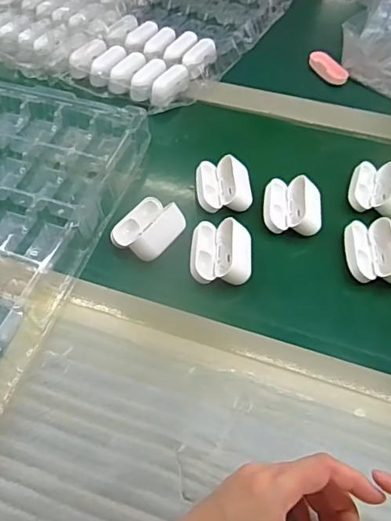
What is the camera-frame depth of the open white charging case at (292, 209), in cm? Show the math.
Edge pixels: (303, 175), (303, 236)
Physical size across the view ≈ 6.0 cm
Size in the image = 236 - 175 = 61 px
Focal length ≈ 500 px
Depth = focal length * physical size / size in the image = 500 * 6.0 / 61 = 49.2 cm
